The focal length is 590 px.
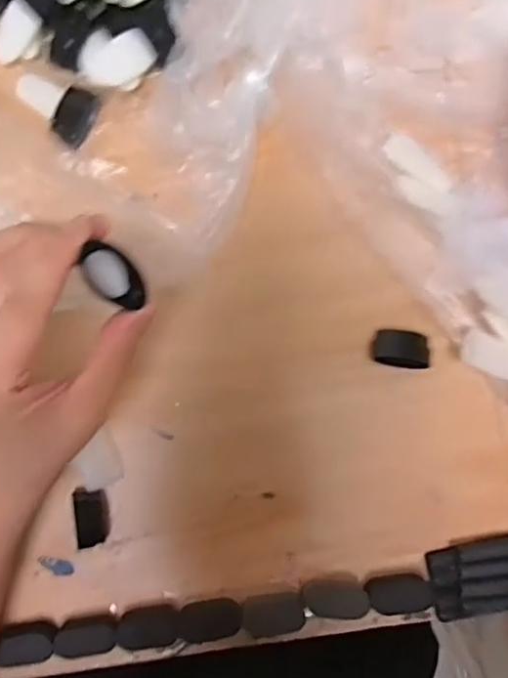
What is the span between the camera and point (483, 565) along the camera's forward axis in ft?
1.153

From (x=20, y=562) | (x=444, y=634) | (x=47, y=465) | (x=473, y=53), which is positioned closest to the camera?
(x=47, y=465)

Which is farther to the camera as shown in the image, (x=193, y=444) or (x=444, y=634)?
(x=444, y=634)

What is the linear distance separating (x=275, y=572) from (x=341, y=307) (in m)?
0.166

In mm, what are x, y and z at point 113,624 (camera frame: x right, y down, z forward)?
(-82, 167, 321)

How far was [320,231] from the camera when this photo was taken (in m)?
0.360

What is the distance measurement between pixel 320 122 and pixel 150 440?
207 mm

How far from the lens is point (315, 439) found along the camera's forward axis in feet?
1.193

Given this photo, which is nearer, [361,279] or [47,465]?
[47,465]

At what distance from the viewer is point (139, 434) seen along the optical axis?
1.149 feet

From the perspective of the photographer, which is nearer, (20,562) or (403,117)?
(20,562)

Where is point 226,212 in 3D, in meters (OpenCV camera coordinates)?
(-0.017, -0.071, 0.348)

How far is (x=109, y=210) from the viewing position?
362 mm

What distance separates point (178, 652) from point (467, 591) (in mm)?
178

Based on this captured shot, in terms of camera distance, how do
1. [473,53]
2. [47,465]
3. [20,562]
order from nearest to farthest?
[47,465], [20,562], [473,53]

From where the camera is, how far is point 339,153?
354 mm

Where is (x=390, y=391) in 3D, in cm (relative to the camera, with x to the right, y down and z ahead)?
(8.1, 3.3, 36.6)

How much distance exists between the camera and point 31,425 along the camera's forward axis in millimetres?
232

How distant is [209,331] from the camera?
14.05 inches

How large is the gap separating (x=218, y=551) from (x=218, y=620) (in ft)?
0.133

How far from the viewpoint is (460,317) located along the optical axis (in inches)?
14.29

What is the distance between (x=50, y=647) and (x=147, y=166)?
11.49 inches

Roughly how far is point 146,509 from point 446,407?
192mm
